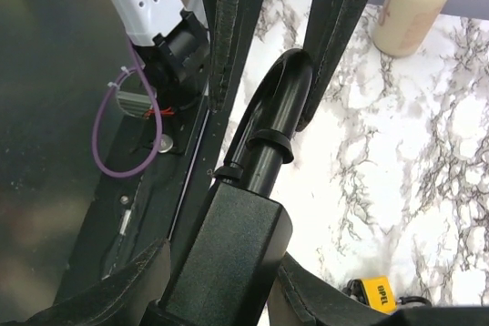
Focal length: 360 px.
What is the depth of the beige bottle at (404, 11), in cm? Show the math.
Real size ≈ 7.4 cm
Endpoints: (384, 4), (433, 23)
Size in the image = √((433 − 384)² + (23 − 4)²) = 53 px
Distance from the camera = focal length × real size / size in the image = 360 × 7.4 / 53 = 50.3 cm
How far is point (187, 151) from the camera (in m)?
0.54
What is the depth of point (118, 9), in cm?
40.2
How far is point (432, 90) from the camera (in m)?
0.55
